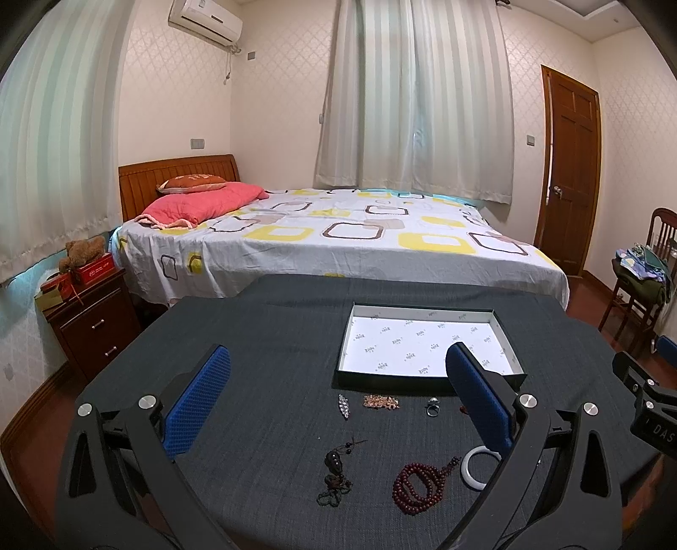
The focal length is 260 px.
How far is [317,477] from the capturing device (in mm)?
241

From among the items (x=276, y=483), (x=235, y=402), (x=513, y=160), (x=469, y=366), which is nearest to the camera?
(x=469, y=366)

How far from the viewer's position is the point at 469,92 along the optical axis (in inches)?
58.71

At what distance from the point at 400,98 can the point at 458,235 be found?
1.41 metres

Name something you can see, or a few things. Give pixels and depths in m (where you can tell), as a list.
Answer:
- white bangle (475,463)
- dark red bead string (417,486)
- teddy bear (86,251)
- cord (334,470)
- ring (432,406)
- silver leaf pin (344,406): 0.344 m

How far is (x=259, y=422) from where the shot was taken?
1.022ft

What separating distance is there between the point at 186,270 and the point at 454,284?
96.2 cm

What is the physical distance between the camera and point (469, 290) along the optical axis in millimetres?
687

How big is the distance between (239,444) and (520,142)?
2520 millimetres

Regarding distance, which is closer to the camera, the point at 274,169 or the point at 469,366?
the point at 469,366

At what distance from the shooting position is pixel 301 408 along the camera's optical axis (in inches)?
13.38

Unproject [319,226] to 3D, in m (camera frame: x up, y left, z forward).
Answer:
(0.186, 0.078, 1.037)

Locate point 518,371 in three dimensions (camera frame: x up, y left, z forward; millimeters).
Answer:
(-174, -318, 358)

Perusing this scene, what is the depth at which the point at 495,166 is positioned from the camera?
67.12 inches

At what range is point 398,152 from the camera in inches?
71.84

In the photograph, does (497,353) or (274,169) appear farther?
(274,169)

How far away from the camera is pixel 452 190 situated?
184.4 cm

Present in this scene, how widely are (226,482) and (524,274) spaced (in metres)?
0.90
